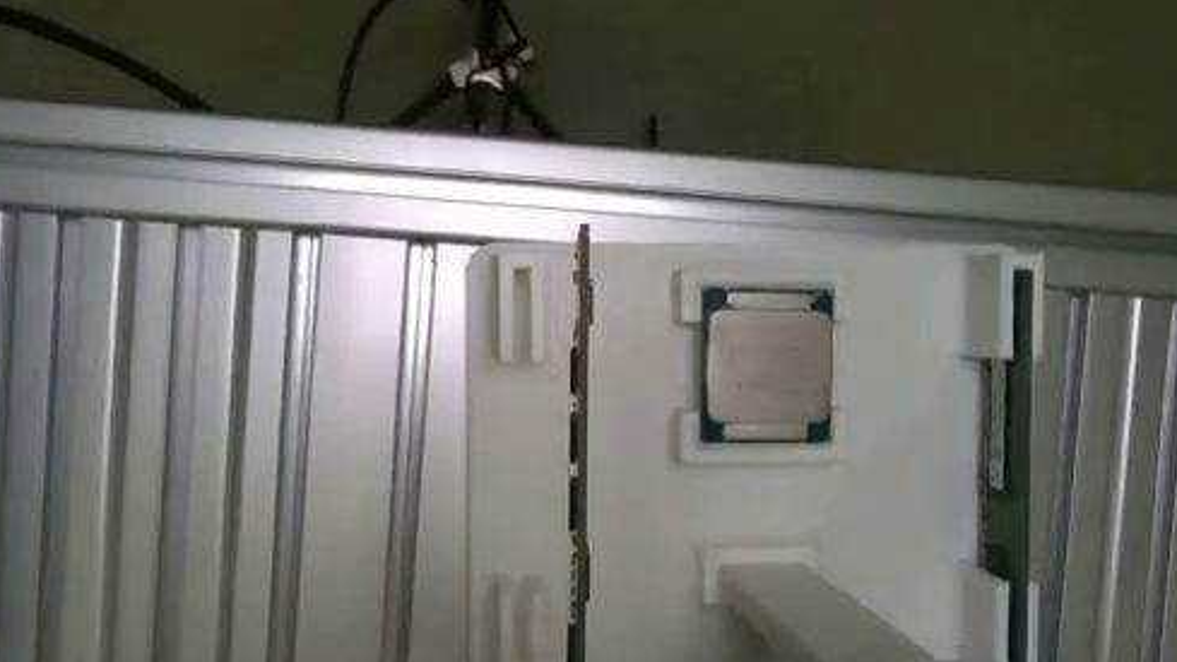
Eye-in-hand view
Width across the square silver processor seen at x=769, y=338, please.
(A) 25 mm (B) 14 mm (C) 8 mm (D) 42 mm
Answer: D
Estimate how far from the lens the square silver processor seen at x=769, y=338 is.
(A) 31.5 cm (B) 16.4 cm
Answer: A
